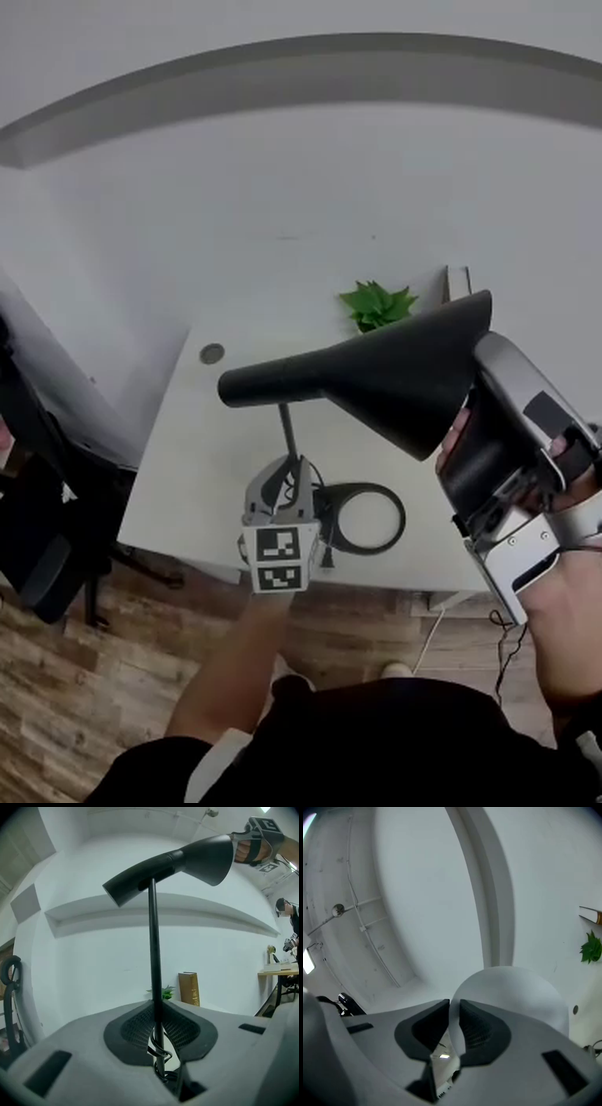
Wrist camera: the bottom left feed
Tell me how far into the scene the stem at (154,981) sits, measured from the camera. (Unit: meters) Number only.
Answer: 0.107
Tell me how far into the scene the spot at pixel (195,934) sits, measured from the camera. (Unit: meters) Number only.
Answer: 0.646
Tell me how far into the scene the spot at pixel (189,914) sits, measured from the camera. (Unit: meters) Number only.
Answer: 0.667
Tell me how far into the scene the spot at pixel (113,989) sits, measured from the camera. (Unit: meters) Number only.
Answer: 0.510
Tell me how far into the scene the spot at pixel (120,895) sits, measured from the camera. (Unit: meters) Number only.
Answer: 0.120
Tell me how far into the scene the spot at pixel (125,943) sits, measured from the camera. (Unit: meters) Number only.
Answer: 0.562
